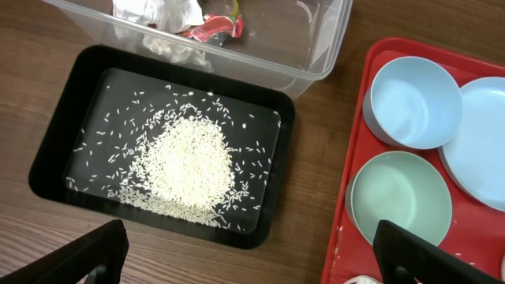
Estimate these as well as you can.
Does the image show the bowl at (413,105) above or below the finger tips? above
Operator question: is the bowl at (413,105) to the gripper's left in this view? no
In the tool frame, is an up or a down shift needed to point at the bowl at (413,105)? down
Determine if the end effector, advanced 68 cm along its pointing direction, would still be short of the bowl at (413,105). no
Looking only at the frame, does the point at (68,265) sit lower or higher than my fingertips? lower
